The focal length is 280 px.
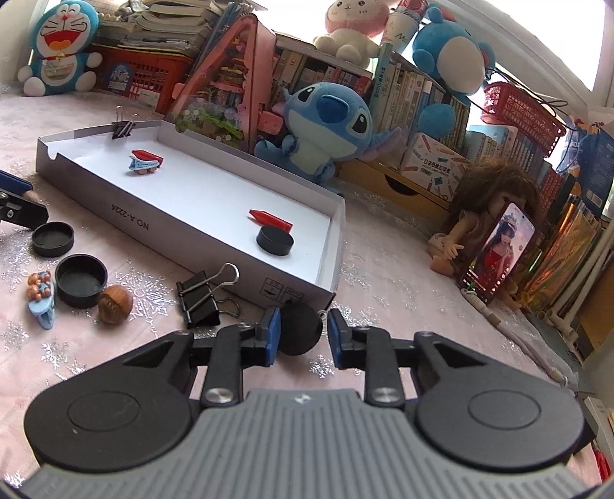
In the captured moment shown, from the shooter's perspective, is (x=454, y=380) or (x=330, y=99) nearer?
(x=454, y=380)

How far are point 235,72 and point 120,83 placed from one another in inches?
13.66

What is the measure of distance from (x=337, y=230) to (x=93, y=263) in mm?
218

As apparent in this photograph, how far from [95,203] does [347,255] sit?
0.252m

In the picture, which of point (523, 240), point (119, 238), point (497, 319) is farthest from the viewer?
point (523, 240)

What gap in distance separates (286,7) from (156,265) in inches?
29.24

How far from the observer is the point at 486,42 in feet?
1.565

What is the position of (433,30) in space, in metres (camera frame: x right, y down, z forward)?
(0.271, -0.444, 0.425)

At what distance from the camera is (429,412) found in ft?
0.157

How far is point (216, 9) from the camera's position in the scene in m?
0.428

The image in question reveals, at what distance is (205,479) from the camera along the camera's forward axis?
32 millimetres

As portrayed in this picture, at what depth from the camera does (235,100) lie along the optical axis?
1.367 ft

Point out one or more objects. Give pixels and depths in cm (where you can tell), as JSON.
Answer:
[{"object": "binder clip", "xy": [203, 296], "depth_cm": 15.7}, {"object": "black round cap", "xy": [299, 330], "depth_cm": 14.4}, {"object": "white cardboard tray", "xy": [154, 223], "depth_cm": 17.3}, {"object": "blue figure clip", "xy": [40, 303]}]

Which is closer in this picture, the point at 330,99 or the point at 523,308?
the point at 330,99

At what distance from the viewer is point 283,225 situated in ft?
0.933

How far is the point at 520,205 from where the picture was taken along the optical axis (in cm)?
37.6

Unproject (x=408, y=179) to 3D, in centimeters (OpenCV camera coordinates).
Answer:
(20.1, -12.4, 51.2)

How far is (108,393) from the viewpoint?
0.048m
